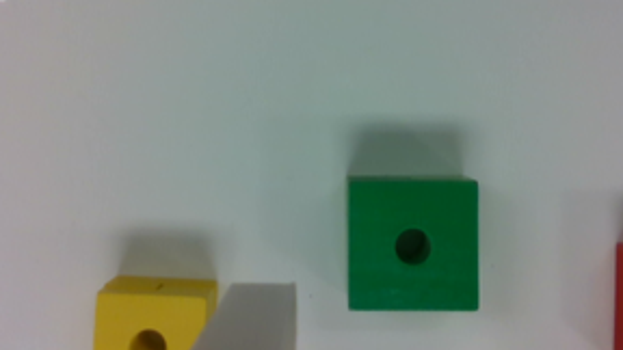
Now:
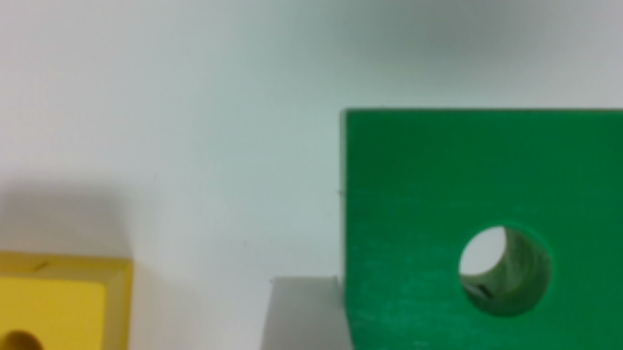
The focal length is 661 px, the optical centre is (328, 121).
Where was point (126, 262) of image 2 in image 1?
[213, 282]
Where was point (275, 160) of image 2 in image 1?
[312, 211]
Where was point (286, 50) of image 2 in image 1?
[319, 135]
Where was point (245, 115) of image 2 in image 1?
[291, 180]
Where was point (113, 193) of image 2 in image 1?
[203, 235]
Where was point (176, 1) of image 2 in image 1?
[244, 104]
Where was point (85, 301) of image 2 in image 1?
[192, 309]
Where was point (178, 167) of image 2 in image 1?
[246, 216]
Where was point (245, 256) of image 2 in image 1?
[293, 276]
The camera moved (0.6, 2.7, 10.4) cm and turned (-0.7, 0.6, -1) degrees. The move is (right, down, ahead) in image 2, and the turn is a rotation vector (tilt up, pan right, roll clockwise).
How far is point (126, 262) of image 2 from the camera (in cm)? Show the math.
Same point in image 1: (213, 282)
Lens distortion: small
Without the rotation = (213, 282) rotated by (0.7, -0.6, 1) degrees = (203, 272)
Parallax in x = 203 - 126 = 77 px
Pixels from centre = 203 - 328 = -125 px
Depth = (focal length * move right - pixels from centre * move ahead) / parallax = (661 * 0.6 - (-125) * 10.4) / 77 = (396.6 - (-1300)) / 77 = 1696.6 / 77 = 22.0 cm
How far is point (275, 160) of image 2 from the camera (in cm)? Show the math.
Same point in image 1: (312, 211)
Lens distortion: small
Without the rotation = (312, 211) rotated by (0.7, -0.6, 1) degrees = (304, 202)
Parallax in y = 202 - 160 = 42 px
Pixels from centre = 202 - 121 = 81 px
Depth = (focal length * move down - pixels from centre * move ahead) / parallax = (661 * 2.7 - 81 * 10.4) / 42 = (1784.7 - 842.4) / 42 = 942.3 / 42 = 22.4 cm
